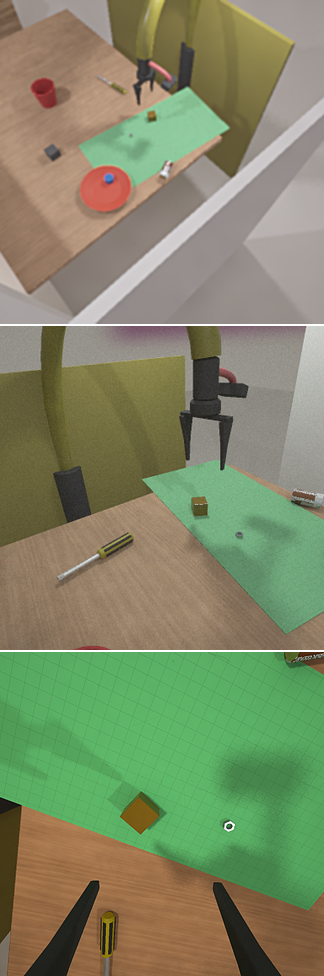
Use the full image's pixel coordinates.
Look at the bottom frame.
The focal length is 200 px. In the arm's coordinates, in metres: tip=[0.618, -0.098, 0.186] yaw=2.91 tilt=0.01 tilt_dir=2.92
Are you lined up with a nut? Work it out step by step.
Nut: pixel (230, 827)
Going straight down, the gripper lands at: (157, 818)
Gap right in the picture ≈ 0.095 m
Gap up in the picture ≈ -0.010 m
Picture right, in the arm's axes = (cos(yaw), sin(yaw)) = (cos(2.91), sin(2.91)) = (-0.973, 0.230)
Picture up, in the arm's axes = (-sin(yaw), cos(yaw)) = (-0.230, -0.973)
Move = gap right · picture right + gap up · picture up = 0.095 · (-0.973, 0.230) + (-0.010) · (-0.230, -0.973) = (-0.090, 0.032) m
New position = tip + move = (0.618, -0.098) + (-0.090, 0.032) = (0.528, -0.066) m
Length of the move = √((-0.090)² + 0.032²) = 0.096 m
Lined up (within 0.02 m)? 0.096 ≥ 0.02, so no
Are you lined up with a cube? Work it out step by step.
Cube: pixel (140, 813)
Going straight down, the gripper lands at: (157, 818)
Gap right in the picture ≈ -0.019 m
Gap up in the picture ≈ 0.018 m
Picture right, in the arm's axes = (cos(yaw), sin(yaw)) = (cos(2.91), sin(2.91)) = (-0.973, 0.230)
Picture up, in the arm's axes = (-sin(yaw), cos(yaw)) = (-0.230, -0.973)
Move = gap right · picture right + gap up · picture up = -0.019 · (-0.973, 0.230) + 0.018 · (-0.230, -0.973) = (0.014, -0.022) m
New position = tip + move = (0.618, -0.098) + (0.014, -0.022) = (0.632, -0.120) m
Length of the move = √(0.014² + (-0.022)²) = 0.026 m
Lined up (within 0.02 m)? 0.026 ≥ 0.02, so no
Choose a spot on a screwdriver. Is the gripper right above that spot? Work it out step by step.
Screwdriver: pixel (107, 939)
Going straight down, the gripper lands at: (157, 818)
Gap right in the picture ≈ -0.072 m
Gap up in the picture ≈ -0.184 m
Picture right, in the arm's axes = (cos(yaw), sin(yaw)) = (cos(2.91), sin(2.91)) = (-0.973, 0.230)
Picture up, in the arm's axes = (-sin(yaw), cos(yaw)) = (-0.230, -0.973)
Move = gap right · picture right + gap up · picture up = -0.072 · (-0.973, 0.230) + (-0.184) · (-0.230, -0.973) = (0.112, 0.162) m
New position = tip + move = (0.618, -0.098) + (0.112, 0.162) = (0.730, 0.064) m
Length of the move = √(0.112² + 0.162²) = 0.197 m
Lined up (within 0.02 m)? 0.197 ≥ 0.02, so no
